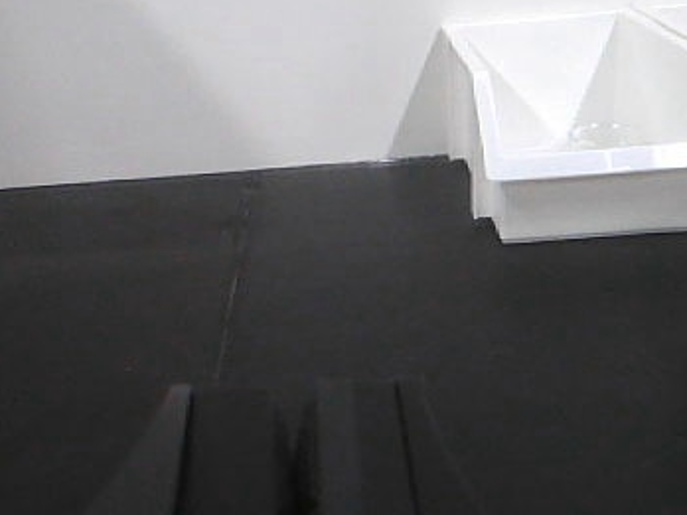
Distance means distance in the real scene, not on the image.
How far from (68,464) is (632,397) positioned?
0.884 ft

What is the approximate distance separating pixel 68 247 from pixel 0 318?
11.2 centimetres

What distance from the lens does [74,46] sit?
0.813 metres

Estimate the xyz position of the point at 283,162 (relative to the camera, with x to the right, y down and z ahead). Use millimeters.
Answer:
(-53, -83, 857)

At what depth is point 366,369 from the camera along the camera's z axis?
52.2 cm

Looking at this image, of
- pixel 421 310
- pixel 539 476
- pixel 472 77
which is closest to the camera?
pixel 539 476

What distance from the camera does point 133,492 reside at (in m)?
0.094

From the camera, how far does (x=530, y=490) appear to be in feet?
1.379

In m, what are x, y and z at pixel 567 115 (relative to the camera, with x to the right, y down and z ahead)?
(0.188, -0.120, 0.835)

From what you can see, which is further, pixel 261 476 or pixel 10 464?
pixel 10 464

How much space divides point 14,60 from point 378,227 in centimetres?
35.6

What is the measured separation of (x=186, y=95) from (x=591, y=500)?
1.762 feet

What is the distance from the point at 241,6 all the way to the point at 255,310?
31.9 centimetres

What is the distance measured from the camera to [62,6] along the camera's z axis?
0.800 meters

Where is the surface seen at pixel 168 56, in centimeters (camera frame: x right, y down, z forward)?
(-14.8, -17.1, 81.9)

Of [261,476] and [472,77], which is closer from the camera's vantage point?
[261,476]

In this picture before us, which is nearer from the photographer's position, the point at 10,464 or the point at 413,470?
the point at 413,470

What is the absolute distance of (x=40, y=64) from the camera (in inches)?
32.23

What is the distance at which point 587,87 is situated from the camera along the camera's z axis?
82.6 cm

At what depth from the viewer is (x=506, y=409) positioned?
47.9 cm

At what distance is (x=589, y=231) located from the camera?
2.164 feet

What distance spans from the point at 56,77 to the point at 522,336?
19.01 inches

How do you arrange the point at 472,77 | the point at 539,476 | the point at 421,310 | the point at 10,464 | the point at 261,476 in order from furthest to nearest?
the point at 472,77 > the point at 421,310 > the point at 10,464 > the point at 539,476 > the point at 261,476
